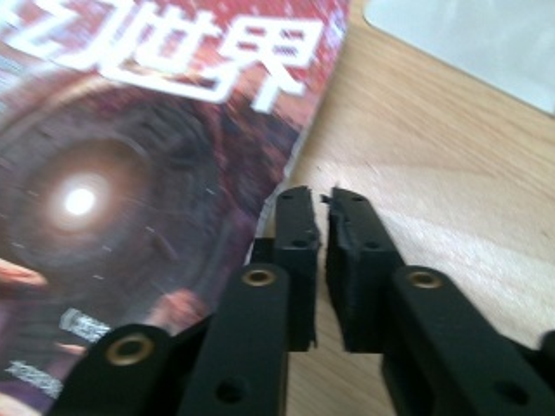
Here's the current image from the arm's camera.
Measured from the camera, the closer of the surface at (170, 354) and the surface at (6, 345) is the surface at (170, 354).
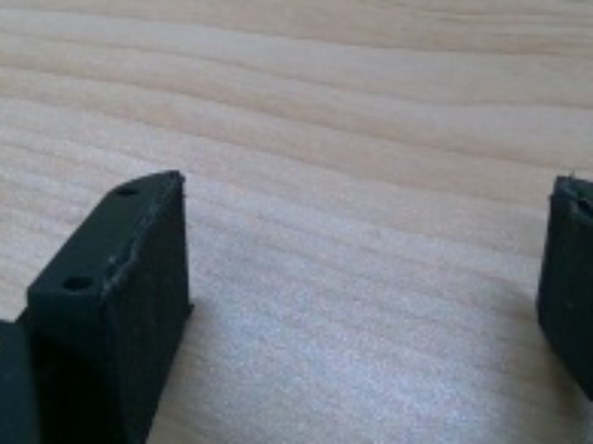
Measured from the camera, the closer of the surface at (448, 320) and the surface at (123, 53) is the surface at (448, 320).
